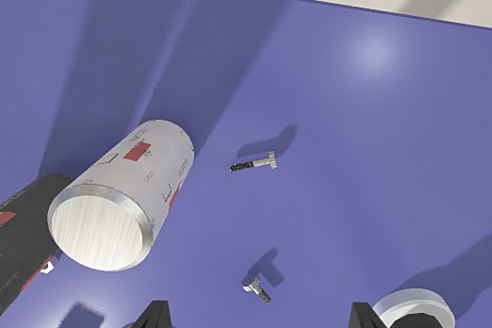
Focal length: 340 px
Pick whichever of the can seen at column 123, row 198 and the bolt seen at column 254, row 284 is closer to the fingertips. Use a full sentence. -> The jaws are nearer to one of the can seen at column 123, row 198 and the bolt seen at column 254, row 284, namely the can.
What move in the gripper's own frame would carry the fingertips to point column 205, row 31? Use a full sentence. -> Relative to the jaws and in their own frame, point column 205, row 31 is 4.1 centimeters to the left, 9.6 centimeters up and 18.3 centimeters forward.
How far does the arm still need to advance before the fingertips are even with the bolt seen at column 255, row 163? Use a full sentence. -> For the fingertips to be even with the bolt seen at column 255, row 163, the arm must advance 17.4 centimeters.
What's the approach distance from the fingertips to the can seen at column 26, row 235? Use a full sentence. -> The along-axis distance from the fingertips to the can seen at column 26, row 235 works out to 9.9 centimeters.
